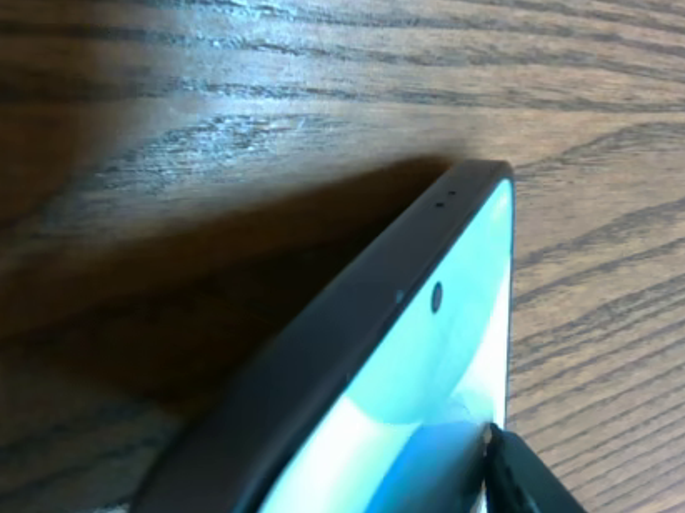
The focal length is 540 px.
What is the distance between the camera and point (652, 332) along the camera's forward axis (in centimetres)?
12.8

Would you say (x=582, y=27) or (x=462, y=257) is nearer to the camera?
(x=462, y=257)

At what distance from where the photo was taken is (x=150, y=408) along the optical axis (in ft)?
0.265

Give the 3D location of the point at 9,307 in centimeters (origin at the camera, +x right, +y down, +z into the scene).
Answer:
(-4.0, 0.6, 6.9)

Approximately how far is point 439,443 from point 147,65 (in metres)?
0.057

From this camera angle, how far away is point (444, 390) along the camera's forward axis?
65 millimetres

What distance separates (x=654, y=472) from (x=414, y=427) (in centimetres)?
13.9

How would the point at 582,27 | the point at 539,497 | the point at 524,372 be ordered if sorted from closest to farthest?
the point at 539,497 → the point at 582,27 → the point at 524,372

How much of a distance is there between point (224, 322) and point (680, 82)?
97mm

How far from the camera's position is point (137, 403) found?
80 millimetres

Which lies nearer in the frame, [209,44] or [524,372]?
[209,44]

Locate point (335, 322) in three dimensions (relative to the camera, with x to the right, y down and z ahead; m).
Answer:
(-0.001, 0.007, 0.054)

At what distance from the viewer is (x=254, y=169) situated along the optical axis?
0.246 ft

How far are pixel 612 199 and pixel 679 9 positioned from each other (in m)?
0.036

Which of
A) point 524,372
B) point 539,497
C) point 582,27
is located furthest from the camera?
point 524,372

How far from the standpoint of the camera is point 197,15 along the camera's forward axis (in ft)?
0.216

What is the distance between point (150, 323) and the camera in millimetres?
76

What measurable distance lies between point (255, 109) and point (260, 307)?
0.094 feet

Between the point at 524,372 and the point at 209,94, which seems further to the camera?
the point at 524,372

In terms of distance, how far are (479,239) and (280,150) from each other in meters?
0.029

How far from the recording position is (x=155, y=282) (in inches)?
2.94

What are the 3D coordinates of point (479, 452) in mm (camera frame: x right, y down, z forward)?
(21, 29, 79)

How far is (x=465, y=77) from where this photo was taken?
8.3 centimetres
